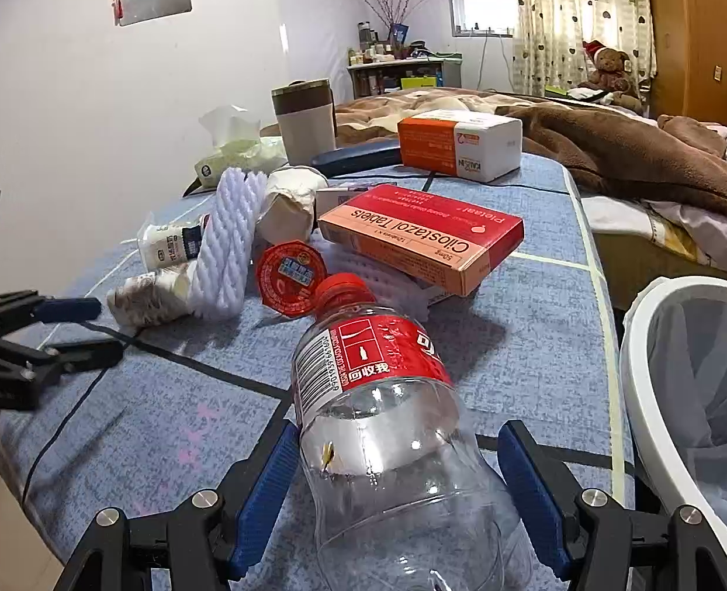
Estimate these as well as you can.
Taking depth into account, what's the distance between the point at (647, 189) and the brown blanket at (667, 172)?
Answer:
It comes to 0.060m.
Taking depth into account, what's the distance between the red sealed cup lid at (288, 283) and the white-rimmed bin at (655, 417)?
Answer:
It comes to 0.218m.
Taking depth into account, what's the distance between the point at (170, 354) and the point at (177, 372)?
Answer:
It comes to 0.022m.
Taking depth into account, what's the distance between the point at (526, 504) and the point at (457, 57)?
Answer:
It comes to 2.915m.
